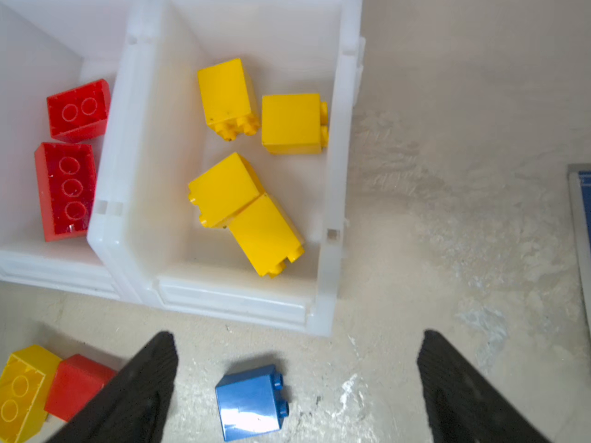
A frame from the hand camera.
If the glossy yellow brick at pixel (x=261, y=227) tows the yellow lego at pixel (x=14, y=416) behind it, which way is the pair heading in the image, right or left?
right
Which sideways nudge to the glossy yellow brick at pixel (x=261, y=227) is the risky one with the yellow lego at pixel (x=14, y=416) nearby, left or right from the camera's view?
left
